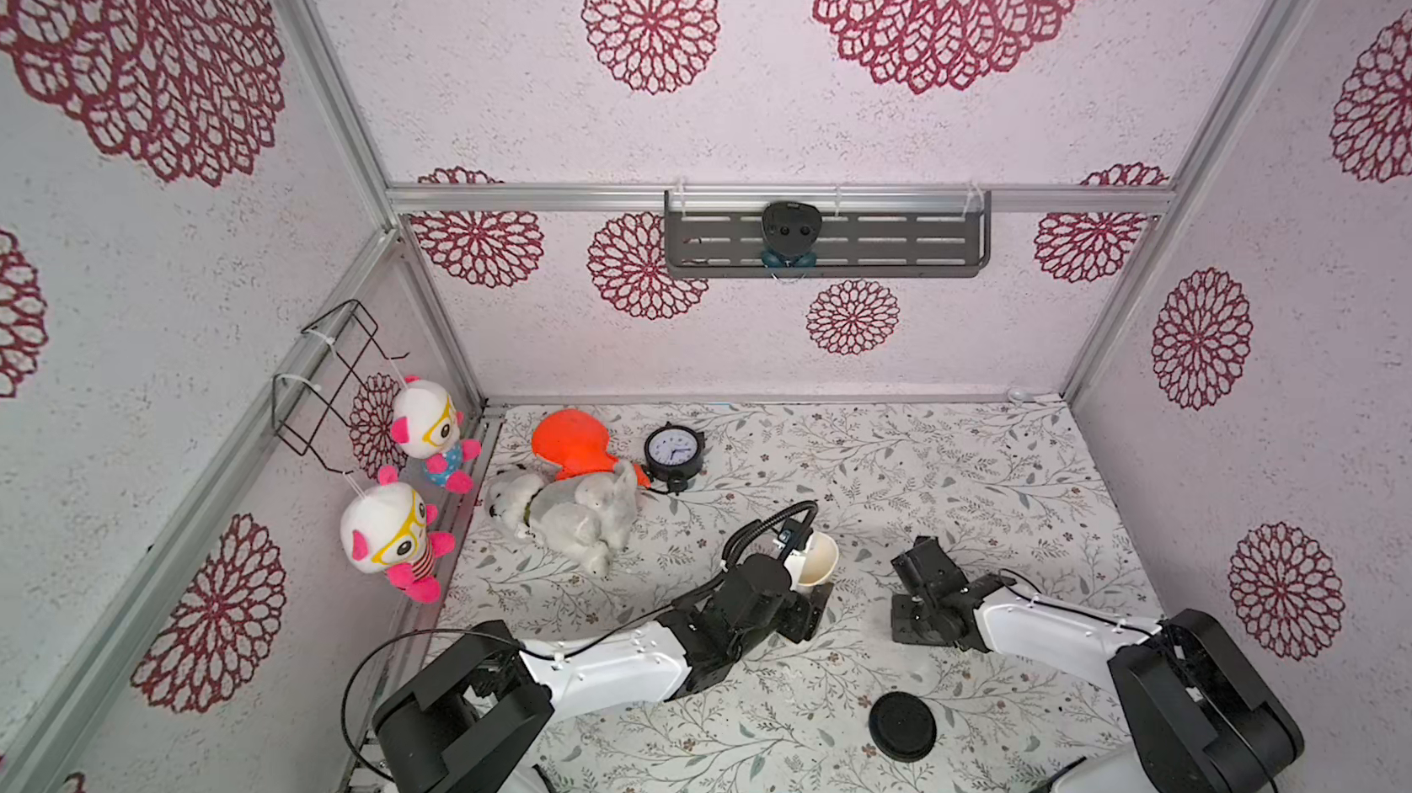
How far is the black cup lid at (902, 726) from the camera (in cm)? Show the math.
Edges: (902, 691), (902, 762)
Real size ≈ 9.1 cm
Size in the image = 762 − 691 = 71 px
Focal length ≈ 630 px
Depth = focal length × real size / size in the image = 630 × 9.1 / 71 = 80.7 cm
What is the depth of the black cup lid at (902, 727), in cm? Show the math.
Edges: (867, 727), (937, 727)
Real size ≈ 9.5 cm
Size in the image = 937 − 867 = 70 px
Depth = focal length × real size / size in the image = 630 × 9.5 / 70 = 85.5 cm
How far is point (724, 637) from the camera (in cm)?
65.7
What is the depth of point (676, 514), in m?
1.075
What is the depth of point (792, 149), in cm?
90.9
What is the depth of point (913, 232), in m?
0.956
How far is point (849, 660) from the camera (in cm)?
90.7
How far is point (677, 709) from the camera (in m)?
0.865
